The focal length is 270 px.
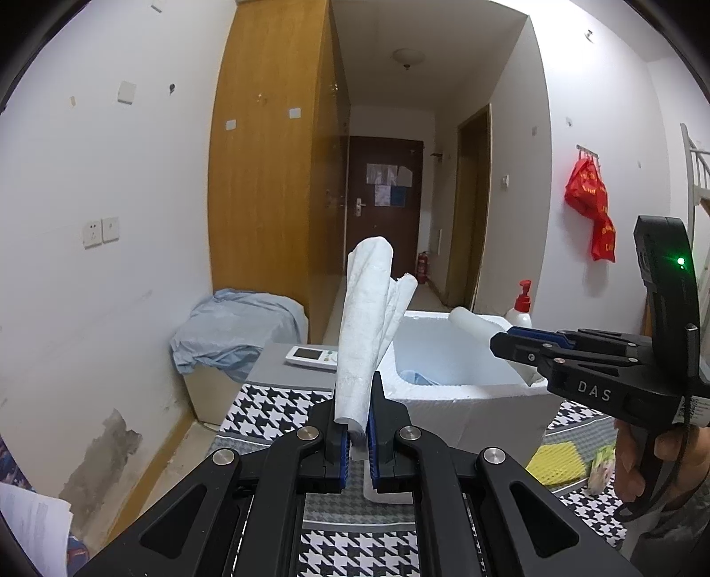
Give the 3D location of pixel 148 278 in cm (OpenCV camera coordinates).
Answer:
(-84.8, -12.6, 87.2)

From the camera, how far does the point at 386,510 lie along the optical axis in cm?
23.5

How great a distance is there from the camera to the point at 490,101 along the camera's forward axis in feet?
5.048

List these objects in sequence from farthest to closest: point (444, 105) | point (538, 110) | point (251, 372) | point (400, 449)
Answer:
point (444, 105)
point (538, 110)
point (251, 372)
point (400, 449)

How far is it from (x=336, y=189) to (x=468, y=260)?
156.4cm

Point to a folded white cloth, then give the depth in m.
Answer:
(368,318), 0.112 m

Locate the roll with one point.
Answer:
(471, 322)

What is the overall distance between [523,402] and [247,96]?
1.643m

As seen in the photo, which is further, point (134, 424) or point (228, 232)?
point (228, 232)

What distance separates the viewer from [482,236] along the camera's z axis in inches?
81.21

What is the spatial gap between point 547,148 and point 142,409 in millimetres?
2327

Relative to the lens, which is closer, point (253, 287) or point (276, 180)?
point (276, 180)

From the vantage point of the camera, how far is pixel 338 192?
2.610 metres

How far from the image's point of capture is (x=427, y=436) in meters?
0.076

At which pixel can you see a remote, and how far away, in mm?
[313,357], 500 mm

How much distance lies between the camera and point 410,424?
87 millimetres

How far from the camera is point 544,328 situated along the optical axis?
1363 millimetres

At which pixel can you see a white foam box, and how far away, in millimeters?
(466,400), 180 millimeters

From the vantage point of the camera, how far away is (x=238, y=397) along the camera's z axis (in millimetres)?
396

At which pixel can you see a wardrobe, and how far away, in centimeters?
[270,176], 121.9 centimeters

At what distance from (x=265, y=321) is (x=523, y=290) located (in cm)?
107.7

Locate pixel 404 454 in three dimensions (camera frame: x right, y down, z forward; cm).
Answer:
(1.4, 4.4, 7.4)

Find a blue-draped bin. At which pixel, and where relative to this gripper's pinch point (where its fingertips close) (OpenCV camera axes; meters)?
(235,327), offset (-0.539, 0.049, 0.998)
